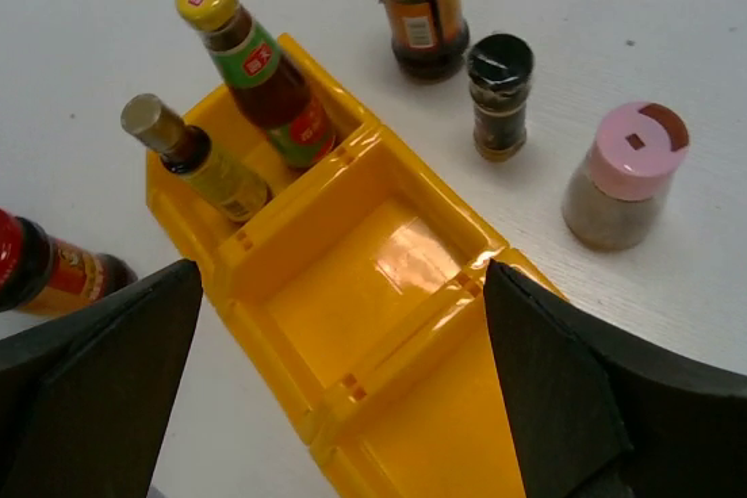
- the shaker at pixel (621, 172) fingertip range: 20.0 cm.
